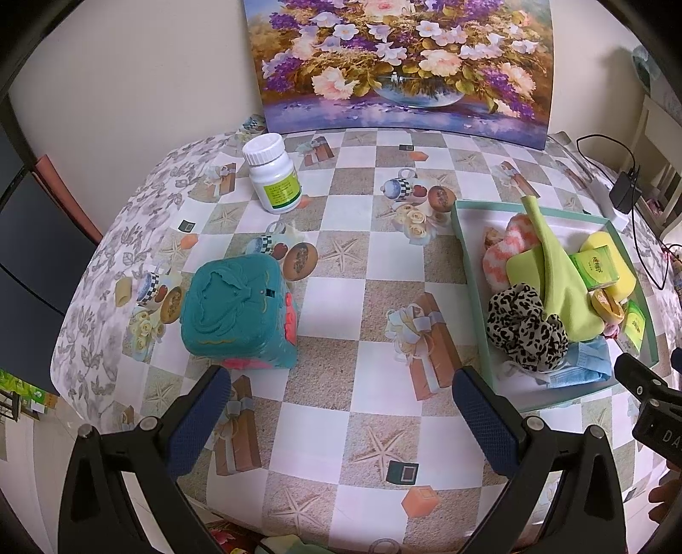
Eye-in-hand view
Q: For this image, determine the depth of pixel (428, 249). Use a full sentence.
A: The scene depth at pixel (428, 249) is 27.8 cm.
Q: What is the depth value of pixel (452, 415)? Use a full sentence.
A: The estimated depth of pixel (452, 415) from the camera is 19.3 cm.
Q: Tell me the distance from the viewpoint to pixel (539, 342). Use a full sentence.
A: From the lens, pixel (539, 342) is about 15.8 cm away.
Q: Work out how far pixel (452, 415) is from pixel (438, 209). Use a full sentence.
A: The 3D distance between pixel (452, 415) and pixel (438, 209) comes to 24.2 cm.
